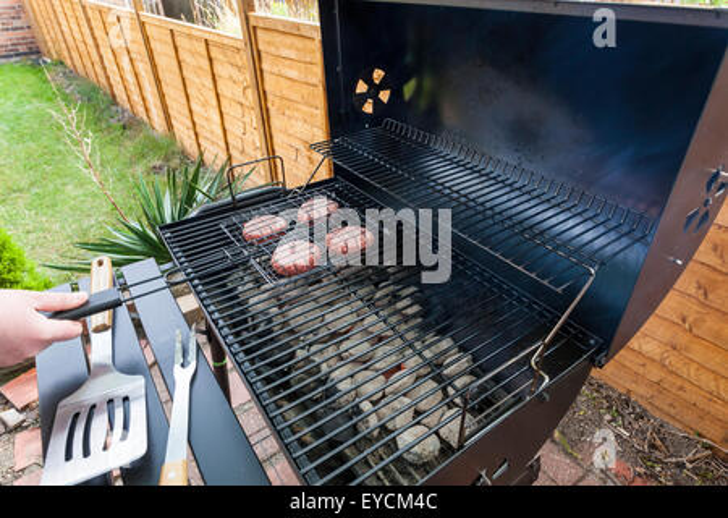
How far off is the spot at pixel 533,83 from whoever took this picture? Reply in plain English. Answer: The spot at pixel 533,83 has a depth from the camera of 950 millimetres.
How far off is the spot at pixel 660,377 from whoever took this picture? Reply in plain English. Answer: The spot at pixel 660,377 has a depth from the camera of 1378 millimetres.
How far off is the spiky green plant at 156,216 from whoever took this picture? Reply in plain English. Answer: The spiky green plant at 156,216 has a depth from the camera of 1807 millimetres.
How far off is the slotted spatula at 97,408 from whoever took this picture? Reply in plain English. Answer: The slotted spatula at 97,408 has a depth from the camera of 819 millimetres.
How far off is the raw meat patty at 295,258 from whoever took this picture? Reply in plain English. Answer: The raw meat patty at 295,258 has a depth from the camera of 1039 millimetres.
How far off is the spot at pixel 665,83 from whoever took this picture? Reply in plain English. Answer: The spot at pixel 665,83 has a depth from the camera of 773 millimetres.
